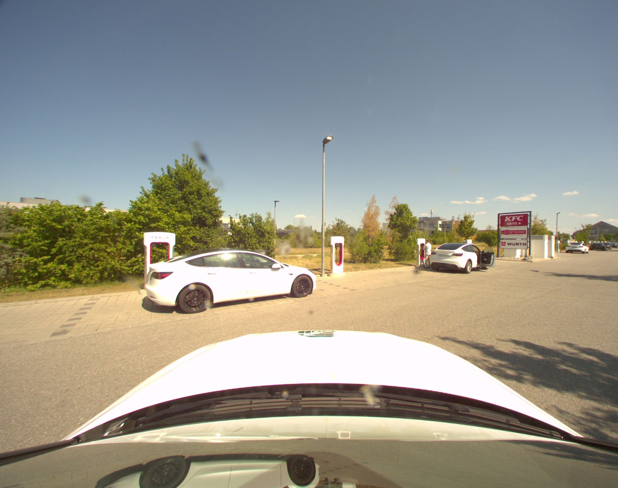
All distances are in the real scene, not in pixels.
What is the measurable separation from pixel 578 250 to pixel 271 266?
49.2 meters

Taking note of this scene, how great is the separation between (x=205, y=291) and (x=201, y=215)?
7343mm

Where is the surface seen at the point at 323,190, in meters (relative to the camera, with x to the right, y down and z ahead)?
(0.46, -2.36, 10.50)

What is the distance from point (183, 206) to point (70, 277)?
4.80m

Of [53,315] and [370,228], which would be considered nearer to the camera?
[53,315]

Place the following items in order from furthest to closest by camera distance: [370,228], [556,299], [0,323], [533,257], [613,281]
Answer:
[370,228], [533,257], [613,281], [556,299], [0,323]

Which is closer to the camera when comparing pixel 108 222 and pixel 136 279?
pixel 108 222

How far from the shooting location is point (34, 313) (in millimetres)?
4963

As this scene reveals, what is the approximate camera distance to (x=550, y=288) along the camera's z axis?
7.91 m

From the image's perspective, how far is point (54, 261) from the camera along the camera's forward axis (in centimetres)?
762

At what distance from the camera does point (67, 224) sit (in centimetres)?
719

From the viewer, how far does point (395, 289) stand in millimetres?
7841

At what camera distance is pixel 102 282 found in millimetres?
8249

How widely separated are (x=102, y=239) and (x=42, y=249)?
55.7 inches

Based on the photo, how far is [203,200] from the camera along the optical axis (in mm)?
12052

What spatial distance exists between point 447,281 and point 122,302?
438 inches

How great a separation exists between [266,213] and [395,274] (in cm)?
2572

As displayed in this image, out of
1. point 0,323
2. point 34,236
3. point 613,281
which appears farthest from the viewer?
point 613,281

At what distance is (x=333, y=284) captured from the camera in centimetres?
876

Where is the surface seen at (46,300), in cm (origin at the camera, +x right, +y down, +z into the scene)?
(-666, 142, 578)

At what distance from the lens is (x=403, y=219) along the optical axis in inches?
936

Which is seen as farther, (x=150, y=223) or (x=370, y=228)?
(x=370, y=228)

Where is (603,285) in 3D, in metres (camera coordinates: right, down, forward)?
(10.61, 1.55, 8.45)
